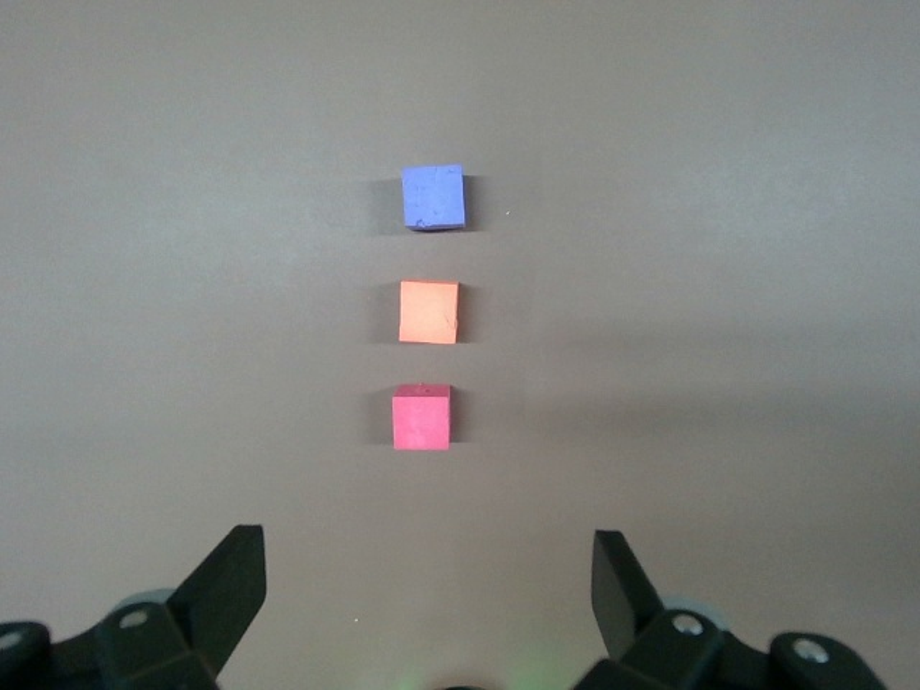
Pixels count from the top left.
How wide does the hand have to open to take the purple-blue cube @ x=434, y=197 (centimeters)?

6.3 centimeters

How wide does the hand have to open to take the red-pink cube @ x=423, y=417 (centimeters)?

6.4 centimeters

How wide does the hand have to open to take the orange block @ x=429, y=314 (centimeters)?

6.0 centimeters

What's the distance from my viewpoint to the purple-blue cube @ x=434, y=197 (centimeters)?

56.7 centimeters

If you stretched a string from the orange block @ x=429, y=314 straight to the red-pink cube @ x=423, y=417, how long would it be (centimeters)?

11.2 centimeters

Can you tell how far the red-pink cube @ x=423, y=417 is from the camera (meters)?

0.601 meters

